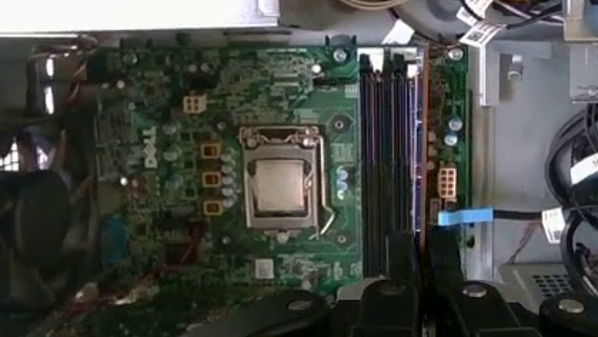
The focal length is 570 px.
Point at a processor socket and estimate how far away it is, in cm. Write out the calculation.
Pixel: (283, 156)
Endpoints: (281, 126), (281, 229)
Size in pixels = 229 − 126 = 103 px
Actual size ≈ 6.6 cm
Distance from the camera = focal length × actual size / size in pixels = 570 × 6.6 / 103 = 36.5 cm
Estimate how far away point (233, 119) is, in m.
0.36
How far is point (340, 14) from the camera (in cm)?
36.0
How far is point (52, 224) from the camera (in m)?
0.27
